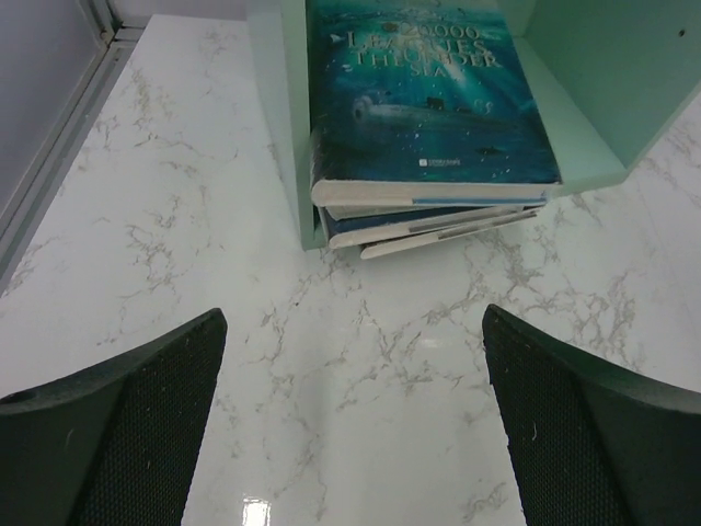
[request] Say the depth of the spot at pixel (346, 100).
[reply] Roughly 10.9 inches.
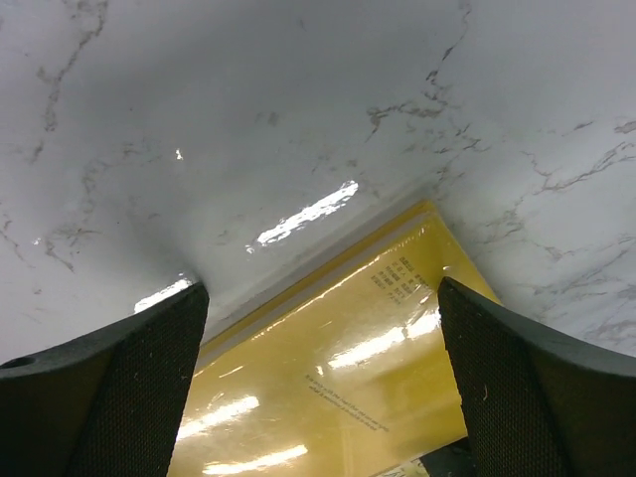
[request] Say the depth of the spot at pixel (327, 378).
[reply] Roughly 6.9 inches.
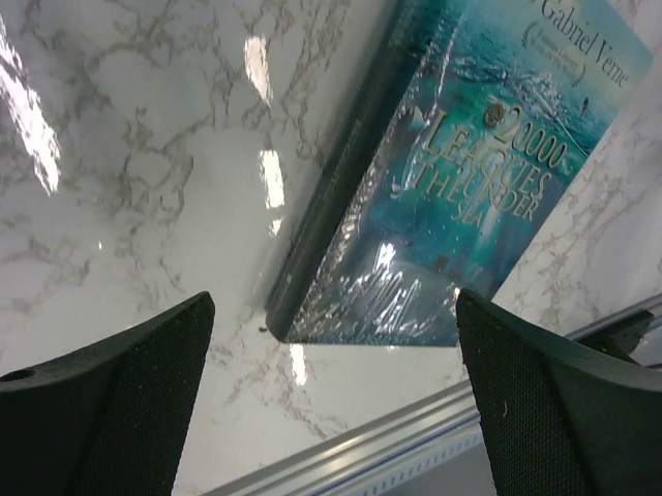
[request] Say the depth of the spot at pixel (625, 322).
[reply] Roughly 18.5 inches.
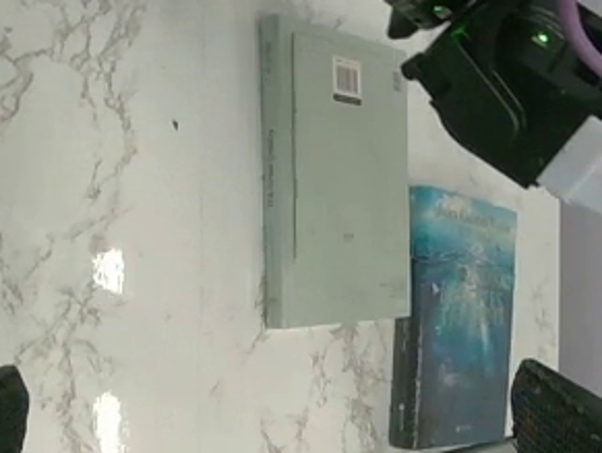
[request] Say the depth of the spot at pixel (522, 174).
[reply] Roughly 14.7 inches.
